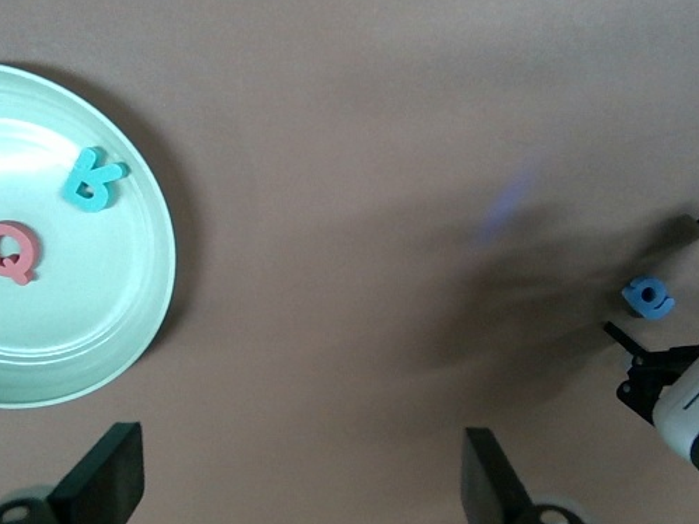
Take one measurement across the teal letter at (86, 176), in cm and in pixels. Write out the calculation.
Actual span ≈ 2.4 cm
Edges: (72, 168), (111, 191)
Span in the image = √((111 - 72)² + (191 - 168)²) = 45 px
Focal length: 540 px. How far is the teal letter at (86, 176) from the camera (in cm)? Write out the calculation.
Depth = focal length · actual span / span in the image = 540 · 2.4 / 45 = 28.8 cm
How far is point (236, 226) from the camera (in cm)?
33.3
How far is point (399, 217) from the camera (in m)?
0.342
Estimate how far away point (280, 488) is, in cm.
38.9
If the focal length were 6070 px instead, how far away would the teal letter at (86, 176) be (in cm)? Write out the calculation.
Depth = focal length · actual span / span in the image = 6070 · 2.4 / 45 = 323.7 cm
